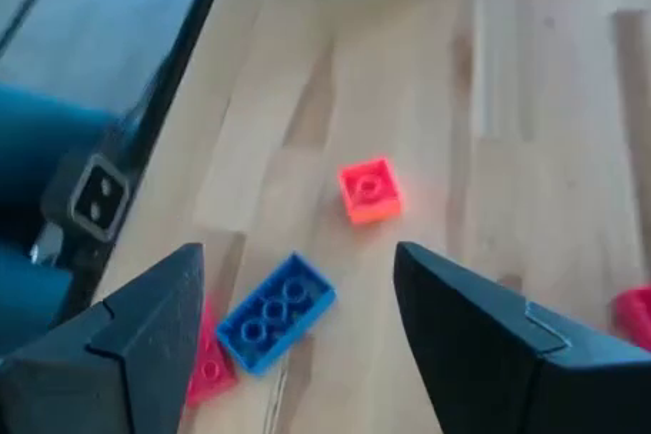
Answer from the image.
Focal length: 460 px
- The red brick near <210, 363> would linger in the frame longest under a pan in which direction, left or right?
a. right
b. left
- b. left
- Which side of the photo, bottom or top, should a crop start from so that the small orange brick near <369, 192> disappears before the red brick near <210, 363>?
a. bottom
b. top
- b. top
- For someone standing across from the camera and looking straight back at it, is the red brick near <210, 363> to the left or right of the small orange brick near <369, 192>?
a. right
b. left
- a. right
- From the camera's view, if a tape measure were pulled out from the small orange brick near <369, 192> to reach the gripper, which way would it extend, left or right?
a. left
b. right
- a. left
